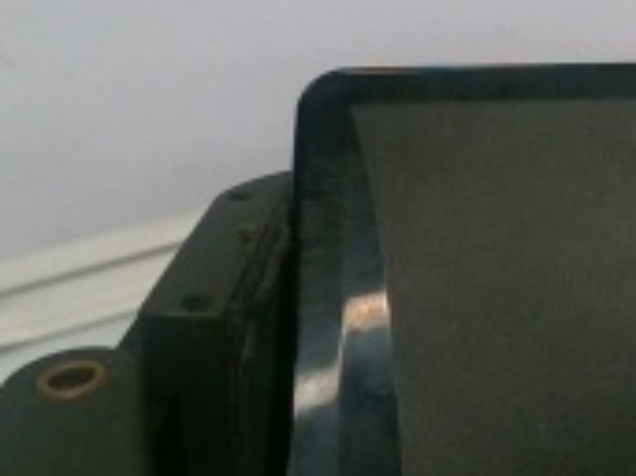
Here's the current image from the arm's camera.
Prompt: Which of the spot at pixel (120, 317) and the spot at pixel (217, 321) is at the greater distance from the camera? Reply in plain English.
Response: It would be the spot at pixel (120, 317).

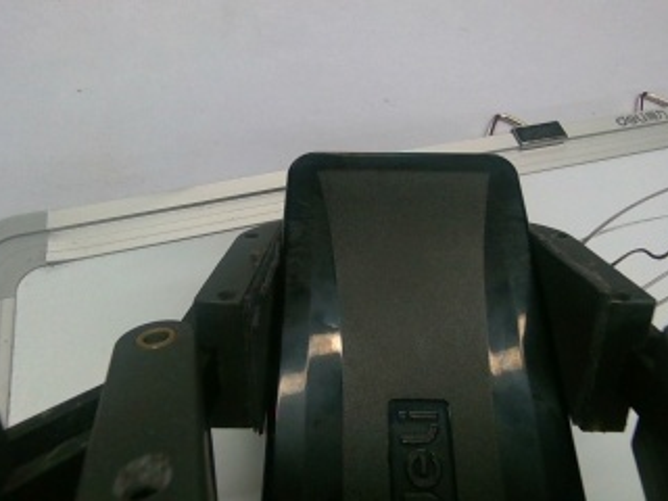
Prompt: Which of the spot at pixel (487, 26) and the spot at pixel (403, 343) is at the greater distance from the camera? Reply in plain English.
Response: It would be the spot at pixel (487, 26).

